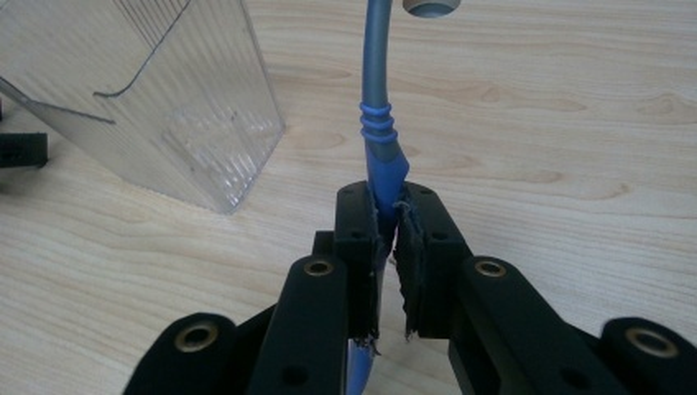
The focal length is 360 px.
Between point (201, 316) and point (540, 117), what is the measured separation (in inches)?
9.34

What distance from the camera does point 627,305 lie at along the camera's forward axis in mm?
167

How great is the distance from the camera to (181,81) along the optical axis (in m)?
0.157

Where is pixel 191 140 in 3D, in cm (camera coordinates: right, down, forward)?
(-7.7, -2.8, 17.6)

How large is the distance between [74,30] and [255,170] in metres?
0.129

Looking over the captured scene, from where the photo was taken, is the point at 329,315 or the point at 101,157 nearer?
the point at 329,315

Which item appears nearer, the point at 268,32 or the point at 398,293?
the point at 398,293

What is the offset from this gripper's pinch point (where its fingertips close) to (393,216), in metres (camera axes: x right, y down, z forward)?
(0.004, -0.001, -0.011)

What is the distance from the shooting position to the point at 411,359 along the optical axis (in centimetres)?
16.8

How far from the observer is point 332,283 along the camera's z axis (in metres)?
0.068

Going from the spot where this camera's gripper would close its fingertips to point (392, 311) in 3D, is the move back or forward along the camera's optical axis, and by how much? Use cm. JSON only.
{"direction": "forward", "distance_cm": 6.9}

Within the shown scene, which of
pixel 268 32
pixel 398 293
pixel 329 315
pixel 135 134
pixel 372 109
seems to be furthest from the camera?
pixel 268 32

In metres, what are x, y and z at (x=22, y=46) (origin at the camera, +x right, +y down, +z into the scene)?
(-0.170, -0.079, 0.186)

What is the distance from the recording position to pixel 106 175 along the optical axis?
26.0 cm

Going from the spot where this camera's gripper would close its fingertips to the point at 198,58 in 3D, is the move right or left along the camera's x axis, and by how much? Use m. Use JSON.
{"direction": "left", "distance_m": 0.077}

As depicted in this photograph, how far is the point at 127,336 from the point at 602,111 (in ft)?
1.030

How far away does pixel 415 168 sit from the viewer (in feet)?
0.735

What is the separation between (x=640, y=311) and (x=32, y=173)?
39.9 cm

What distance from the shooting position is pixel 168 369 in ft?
0.169

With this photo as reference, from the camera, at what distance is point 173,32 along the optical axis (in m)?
0.144

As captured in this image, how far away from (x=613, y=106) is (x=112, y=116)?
0.282m

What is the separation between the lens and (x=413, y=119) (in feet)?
0.804

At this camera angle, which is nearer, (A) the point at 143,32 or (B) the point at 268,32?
(A) the point at 143,32

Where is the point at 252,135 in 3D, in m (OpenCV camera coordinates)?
(-0.059, -0.038, 0.220)

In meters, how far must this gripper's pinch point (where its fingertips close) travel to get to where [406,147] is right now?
0.130

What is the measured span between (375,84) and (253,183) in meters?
0.165

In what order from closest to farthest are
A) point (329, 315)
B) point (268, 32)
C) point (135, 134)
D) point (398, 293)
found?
point (329, 315)
point (135, 134)
point (398, 293)
point (268, 32)
